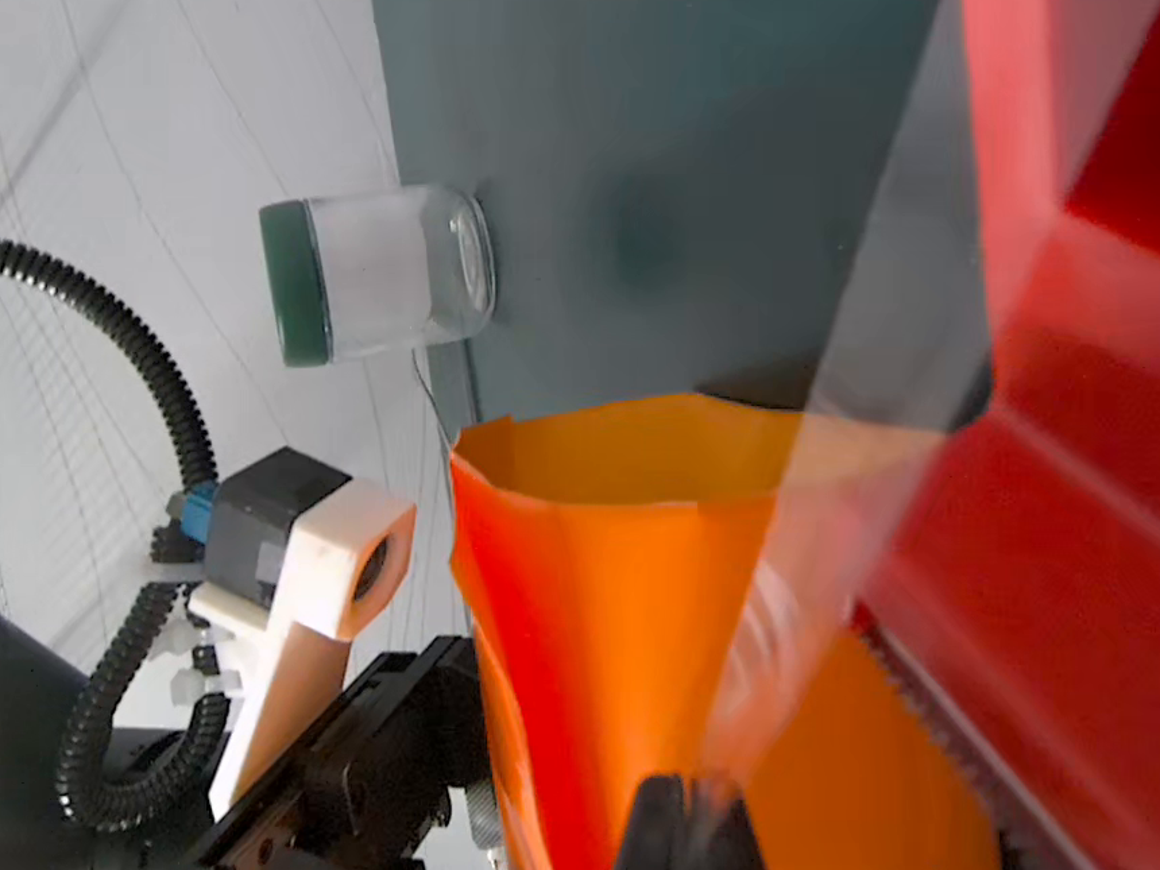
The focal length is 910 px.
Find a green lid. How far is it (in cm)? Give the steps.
Position in the image: (297, 287)
Opposite edges: (284, 203), (308, 365)
Size in the image = √((308 − 284)² + (365 − 203)²) = 164 px
Physical size ≈ 8.0 cm
Depth = focal length × physical size / size in the image = 910 × 8.0 / 164 = 44.4 cm
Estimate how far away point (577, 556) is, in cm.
15.5
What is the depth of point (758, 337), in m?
0.239
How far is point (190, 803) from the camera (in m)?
0.259
